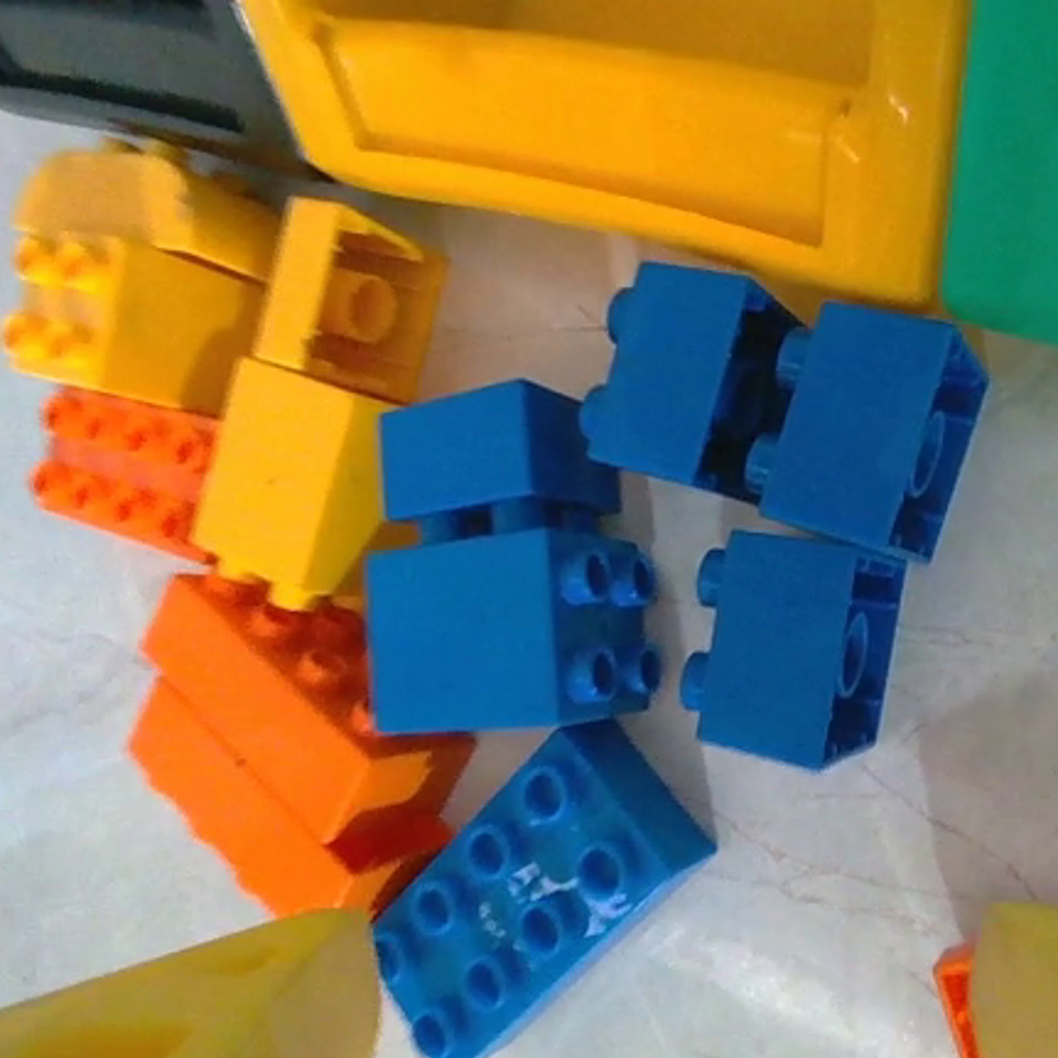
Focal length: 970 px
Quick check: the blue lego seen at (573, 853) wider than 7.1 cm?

No.

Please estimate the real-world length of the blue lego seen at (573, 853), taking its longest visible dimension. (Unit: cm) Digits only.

6.5

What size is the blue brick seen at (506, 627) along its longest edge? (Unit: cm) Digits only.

4.8

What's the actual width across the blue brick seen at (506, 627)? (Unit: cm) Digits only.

3.1

